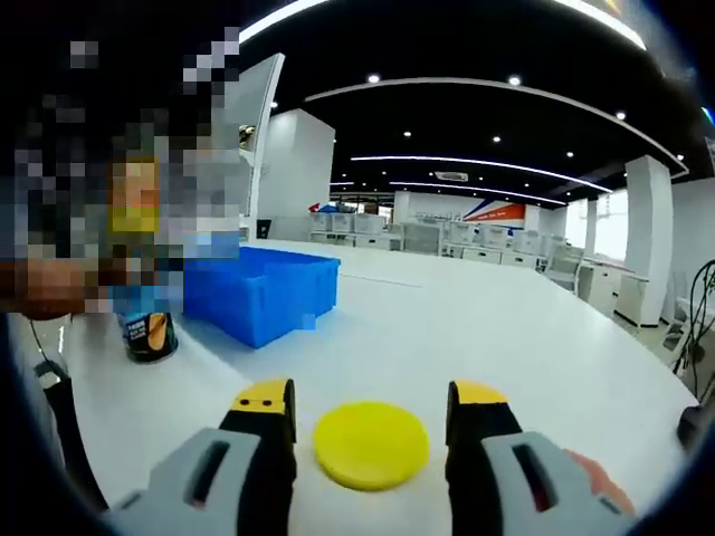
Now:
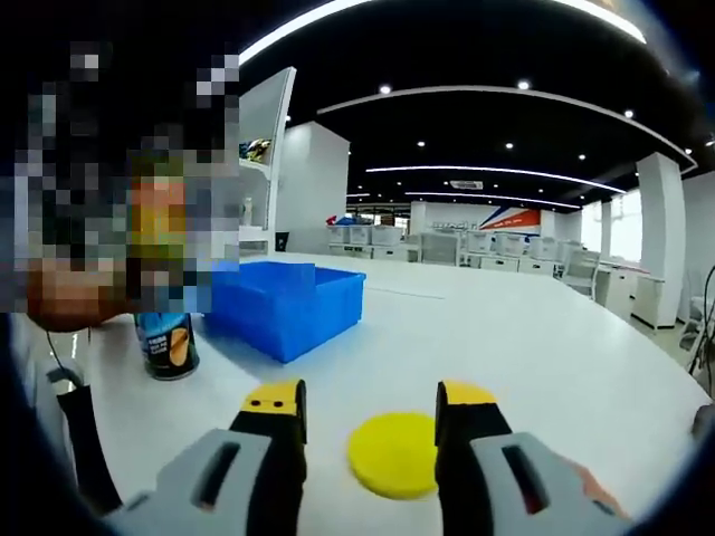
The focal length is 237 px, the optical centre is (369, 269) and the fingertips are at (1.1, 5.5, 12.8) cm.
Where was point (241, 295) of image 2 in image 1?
[215, 280]
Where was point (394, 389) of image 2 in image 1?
[369, 377]
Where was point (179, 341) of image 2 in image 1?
[157, 325]
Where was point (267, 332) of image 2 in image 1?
[240, 318]
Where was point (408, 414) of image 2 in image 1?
[383, 404]
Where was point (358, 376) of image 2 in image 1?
[330, 363]
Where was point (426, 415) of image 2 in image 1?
[401, 407]
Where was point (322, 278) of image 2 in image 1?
[296, 263]
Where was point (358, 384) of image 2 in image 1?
[330, 371]
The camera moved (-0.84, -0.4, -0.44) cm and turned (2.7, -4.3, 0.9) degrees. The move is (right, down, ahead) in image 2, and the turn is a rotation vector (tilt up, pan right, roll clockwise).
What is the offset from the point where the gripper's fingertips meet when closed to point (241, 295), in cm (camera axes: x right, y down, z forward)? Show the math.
In image 1: (215, 280)
Lens distortion: too large to triangulate
Depth ≈ 22.8 cm
Right of the camera ≈ -13.8 cm
Down from the camera ≈ 2.8 cm
Offset = (right, down, depth) − fingertips = (-13.8, 2.8, 22.8) − (1.1, 5.5, 12.8) = (-14.9, -2.7, 10.0) cm
Between the fingers? no
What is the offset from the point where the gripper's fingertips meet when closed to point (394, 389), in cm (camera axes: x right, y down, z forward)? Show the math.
In image 1: (369, 377)
Lens distortion: small
With the camera's turn undone = (369, 377) rotated by (-2.7, 4.3, -0.9) degrees = (389, 391)
Parallax in x = 389 − 394 = -5 px, too small to triangulate
Depth ≈ 18.8 cm
Right of the camera ≈ 2.2 cm
Down from the camera ≈ 10.5 cm
Offset = (right, down, depth) − fingertips = (2.2, 10.5, 18.8) − (1.1, 5.5, 12.8) = (1.1, 5.0, 6.0) cm
Between the fingers? no
